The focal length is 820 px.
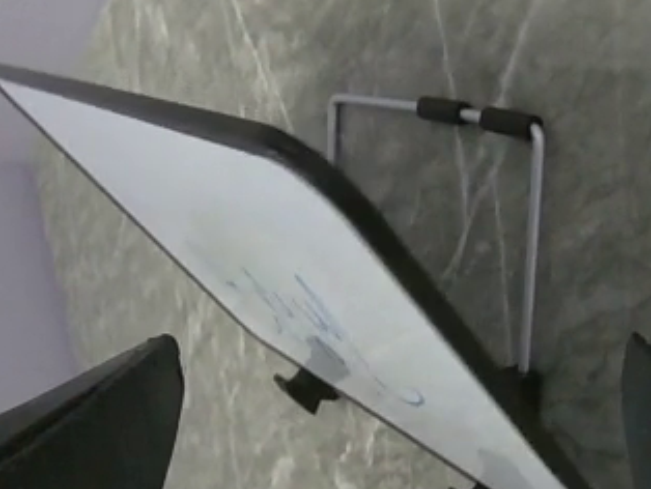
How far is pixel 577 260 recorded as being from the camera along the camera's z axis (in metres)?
0.30

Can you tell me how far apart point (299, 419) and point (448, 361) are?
328mm

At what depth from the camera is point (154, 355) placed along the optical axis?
0.14 metres

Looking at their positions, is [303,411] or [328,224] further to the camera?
[303,411]

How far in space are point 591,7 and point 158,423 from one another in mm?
217

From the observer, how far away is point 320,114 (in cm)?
44.2

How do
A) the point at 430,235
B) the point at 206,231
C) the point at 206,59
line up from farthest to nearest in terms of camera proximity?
1. the point at 206,59
2. the point at 430,235
3. the point at 206,231

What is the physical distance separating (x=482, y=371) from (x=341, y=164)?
0.26 metres

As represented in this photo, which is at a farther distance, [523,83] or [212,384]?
[212,384]

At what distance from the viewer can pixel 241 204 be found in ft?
0.71

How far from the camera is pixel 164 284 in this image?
2.229ft

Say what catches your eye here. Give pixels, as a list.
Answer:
- thin wire stand [533, 226]

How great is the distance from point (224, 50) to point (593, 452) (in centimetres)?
34.4

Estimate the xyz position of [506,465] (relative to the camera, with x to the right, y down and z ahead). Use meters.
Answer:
(0.057, 0.069, 0.249)

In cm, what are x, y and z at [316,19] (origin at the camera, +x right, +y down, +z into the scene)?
(-0.4, -11.8, 43.3)

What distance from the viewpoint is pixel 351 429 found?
46.0cm

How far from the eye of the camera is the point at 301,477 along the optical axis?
52.2 centimetres

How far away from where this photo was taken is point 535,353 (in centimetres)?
32.7
